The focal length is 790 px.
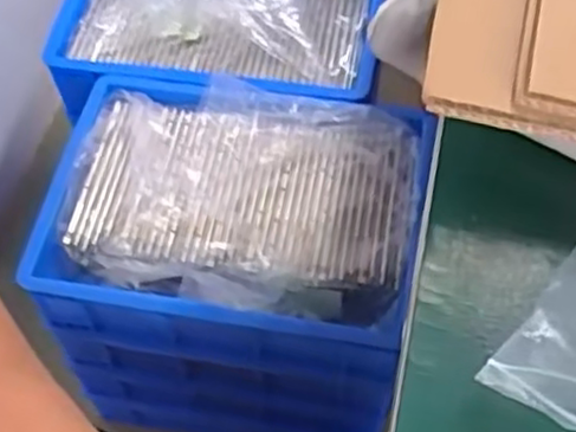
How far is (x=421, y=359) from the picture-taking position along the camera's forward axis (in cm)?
39.1

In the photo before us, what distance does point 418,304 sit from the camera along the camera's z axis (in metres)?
0.408

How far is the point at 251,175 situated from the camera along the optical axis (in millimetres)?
904

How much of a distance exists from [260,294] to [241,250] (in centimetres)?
5.6

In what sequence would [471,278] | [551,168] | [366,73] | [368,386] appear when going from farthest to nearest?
[366,73] > [368,386] > [551,168] > [471,278]

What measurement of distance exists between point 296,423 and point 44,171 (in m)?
0.679

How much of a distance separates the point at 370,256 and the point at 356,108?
190 mm

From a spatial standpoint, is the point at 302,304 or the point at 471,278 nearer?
the point at 471,278

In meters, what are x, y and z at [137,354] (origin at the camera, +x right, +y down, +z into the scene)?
(-0.173, 0.160, 0.889)

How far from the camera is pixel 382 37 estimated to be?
486mm

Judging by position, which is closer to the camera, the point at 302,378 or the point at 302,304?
the point at 302,304

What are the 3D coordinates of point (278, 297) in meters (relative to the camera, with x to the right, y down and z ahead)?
(-0.010, 0.084, 0.800)

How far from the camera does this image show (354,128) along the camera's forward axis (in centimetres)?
91.3

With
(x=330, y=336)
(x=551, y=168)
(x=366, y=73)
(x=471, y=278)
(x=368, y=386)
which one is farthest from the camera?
(x=366, y=73)

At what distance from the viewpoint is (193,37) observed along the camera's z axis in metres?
1.015

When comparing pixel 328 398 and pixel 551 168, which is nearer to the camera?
pixel 551 168

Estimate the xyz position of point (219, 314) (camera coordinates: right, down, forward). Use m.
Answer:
(-0.069, 0.099, 0.783)

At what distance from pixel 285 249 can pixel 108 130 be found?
0.268m

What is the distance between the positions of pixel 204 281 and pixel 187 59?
33.2 cm

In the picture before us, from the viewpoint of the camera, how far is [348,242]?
84.0 cm

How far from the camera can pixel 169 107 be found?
960 mm

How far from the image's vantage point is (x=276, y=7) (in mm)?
967

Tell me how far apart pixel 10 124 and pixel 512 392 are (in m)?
1.253
